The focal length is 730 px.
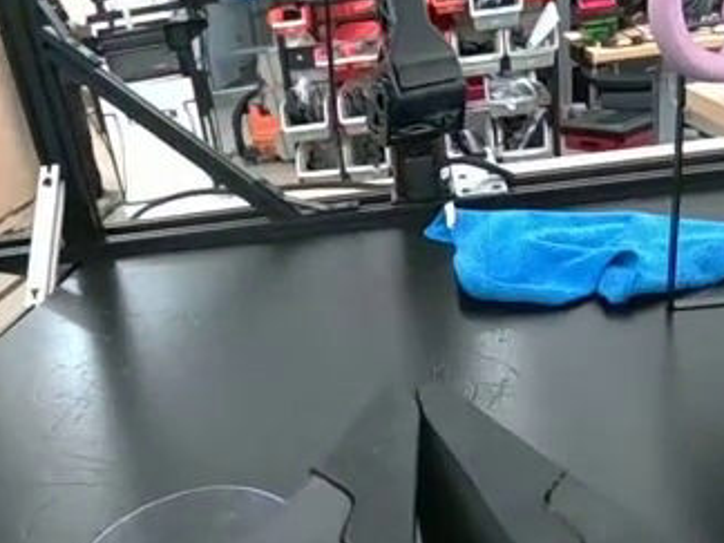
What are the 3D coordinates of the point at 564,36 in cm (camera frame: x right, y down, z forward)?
(67.2, -78.3, 242.3)

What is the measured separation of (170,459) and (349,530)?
1.192ft

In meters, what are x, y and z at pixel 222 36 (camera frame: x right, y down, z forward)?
(-0.695, -1.160, 3.543)

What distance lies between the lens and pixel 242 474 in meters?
0.376

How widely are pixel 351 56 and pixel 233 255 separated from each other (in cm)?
187.1

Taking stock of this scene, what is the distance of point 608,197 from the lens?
69.6 cm

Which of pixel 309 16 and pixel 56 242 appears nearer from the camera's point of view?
pixel 56 242

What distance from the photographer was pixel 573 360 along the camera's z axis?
1.450ft

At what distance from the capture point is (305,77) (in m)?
2.521

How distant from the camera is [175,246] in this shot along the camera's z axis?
0.754 meters

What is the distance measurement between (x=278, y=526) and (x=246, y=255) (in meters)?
0.656

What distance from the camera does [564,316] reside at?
497 mm

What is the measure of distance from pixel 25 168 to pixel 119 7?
103.1 cm

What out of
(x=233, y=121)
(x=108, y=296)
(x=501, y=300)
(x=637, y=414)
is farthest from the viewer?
(x=233, y=121)

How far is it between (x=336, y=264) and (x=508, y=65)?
173.4 centimetres

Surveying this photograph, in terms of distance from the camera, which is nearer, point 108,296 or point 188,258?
point 108,296

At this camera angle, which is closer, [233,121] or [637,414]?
[637,414]

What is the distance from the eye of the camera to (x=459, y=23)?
7.308 ft

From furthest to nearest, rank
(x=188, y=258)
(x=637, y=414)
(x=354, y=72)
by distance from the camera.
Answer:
(x=354, y=72), (x=188, y=258), (x=637, y=414)

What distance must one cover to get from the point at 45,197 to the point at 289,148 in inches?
80.67

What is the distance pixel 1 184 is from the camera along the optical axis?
12.236 ft

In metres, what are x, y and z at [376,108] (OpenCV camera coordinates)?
(0.013, -0.159, 0.705)

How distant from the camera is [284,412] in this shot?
43.0 centimetres
